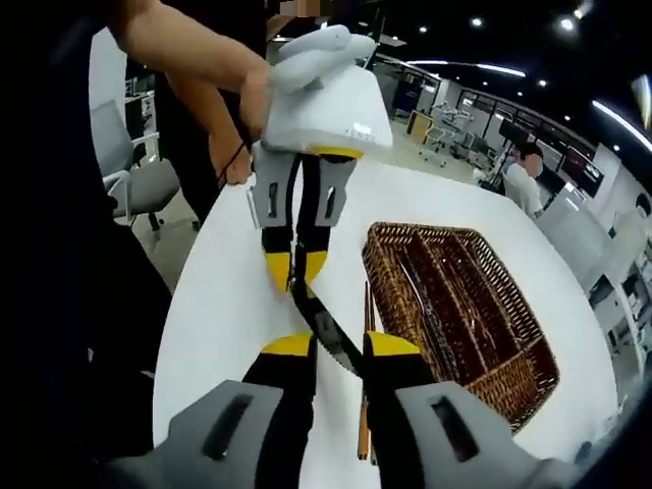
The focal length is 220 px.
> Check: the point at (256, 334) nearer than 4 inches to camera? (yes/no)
No
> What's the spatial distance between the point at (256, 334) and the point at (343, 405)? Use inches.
I'd say 5.0 inches.
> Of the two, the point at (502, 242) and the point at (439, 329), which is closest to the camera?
The point at (439, 329) sits closer.
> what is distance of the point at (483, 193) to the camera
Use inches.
About 22.3 inches.
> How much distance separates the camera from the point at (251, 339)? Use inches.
The point at (251, 339) sits about 8.5 inches away.
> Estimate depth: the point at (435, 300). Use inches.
The camera is 10.3 inches from the point at (435, 300).
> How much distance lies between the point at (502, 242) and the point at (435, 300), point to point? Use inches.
About 11.4 inches.
